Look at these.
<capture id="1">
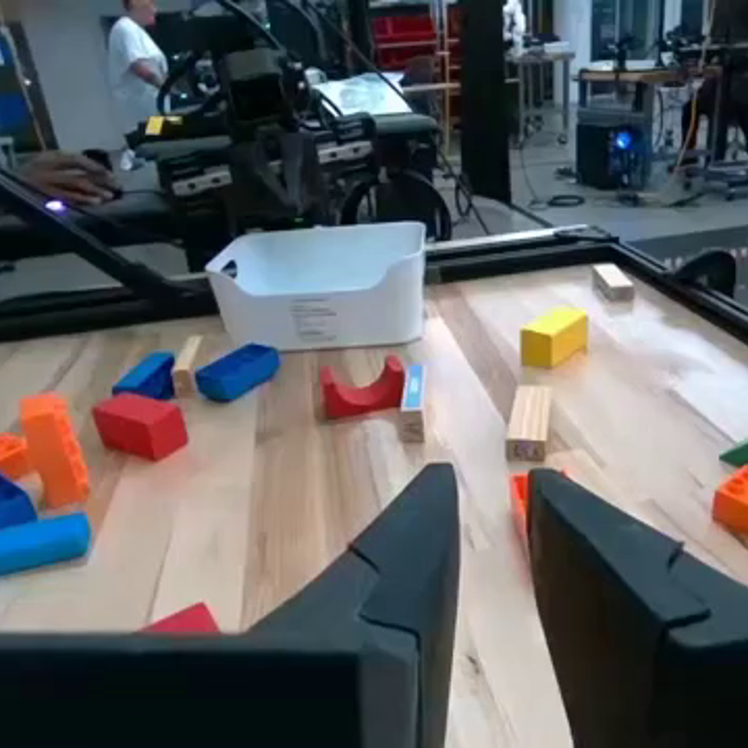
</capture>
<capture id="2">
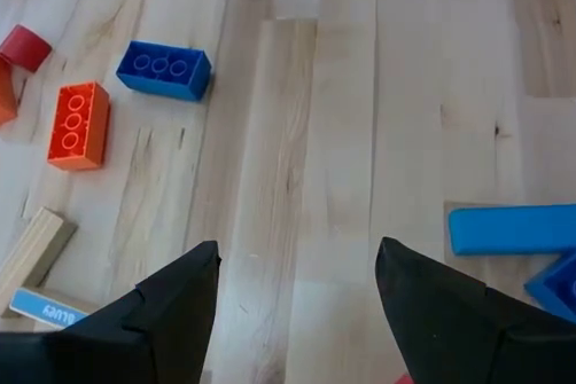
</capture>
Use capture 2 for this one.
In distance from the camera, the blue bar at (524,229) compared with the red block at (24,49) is closer.
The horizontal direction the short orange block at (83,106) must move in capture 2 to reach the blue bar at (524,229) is right.
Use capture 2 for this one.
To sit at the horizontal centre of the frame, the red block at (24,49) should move right.
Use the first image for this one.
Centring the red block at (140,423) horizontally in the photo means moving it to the right.
